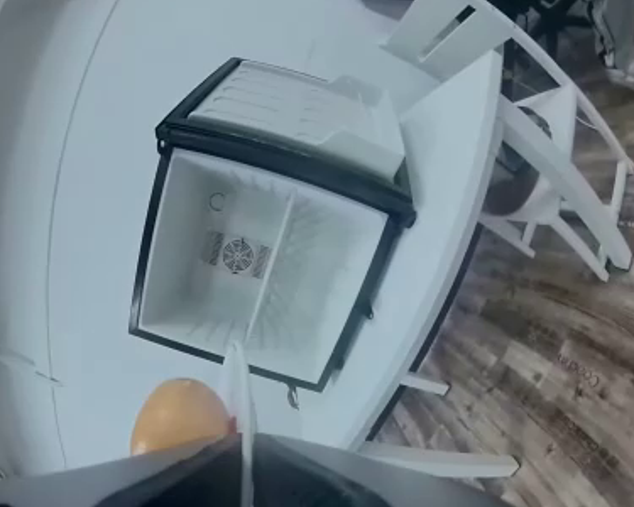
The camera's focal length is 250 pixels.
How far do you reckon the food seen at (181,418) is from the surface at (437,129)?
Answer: Approx. 23.7 inches
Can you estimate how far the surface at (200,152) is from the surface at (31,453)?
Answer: Approx. 114.5 inches
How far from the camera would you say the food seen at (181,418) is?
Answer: Approx. 4.0 inches
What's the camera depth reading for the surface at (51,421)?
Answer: Approx. 36.5 inches
